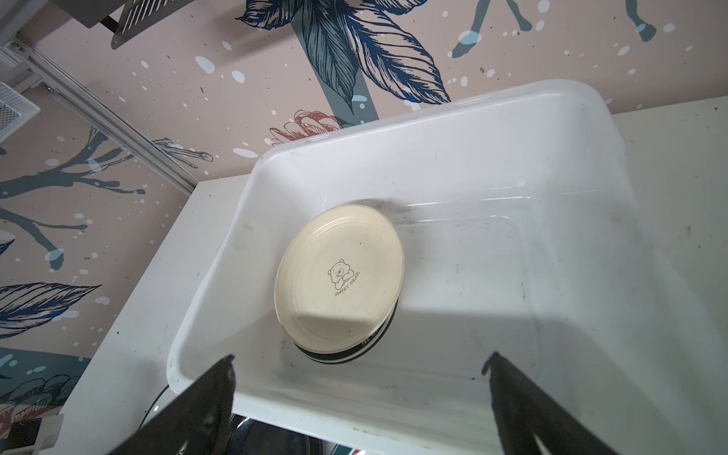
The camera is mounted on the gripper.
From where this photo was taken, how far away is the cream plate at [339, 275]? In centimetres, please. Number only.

36.5

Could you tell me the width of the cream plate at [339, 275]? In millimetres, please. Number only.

192

